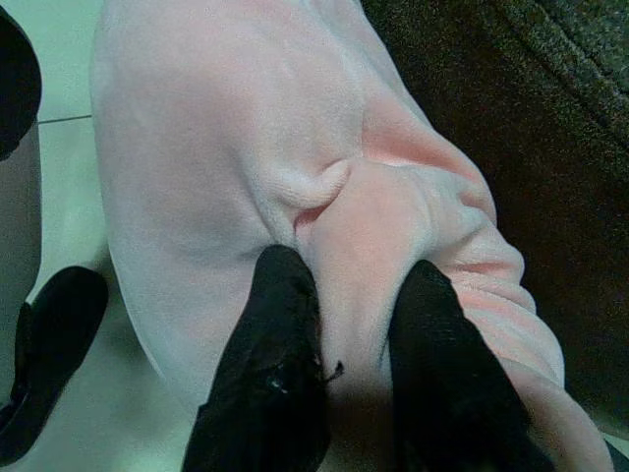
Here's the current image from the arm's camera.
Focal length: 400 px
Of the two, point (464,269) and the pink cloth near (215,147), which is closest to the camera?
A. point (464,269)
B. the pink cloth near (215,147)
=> B
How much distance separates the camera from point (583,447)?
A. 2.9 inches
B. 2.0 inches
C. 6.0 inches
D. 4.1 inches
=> A
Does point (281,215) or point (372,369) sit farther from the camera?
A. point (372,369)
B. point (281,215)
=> B
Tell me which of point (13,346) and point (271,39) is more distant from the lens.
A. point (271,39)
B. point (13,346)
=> B
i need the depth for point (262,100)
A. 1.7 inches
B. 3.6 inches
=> B
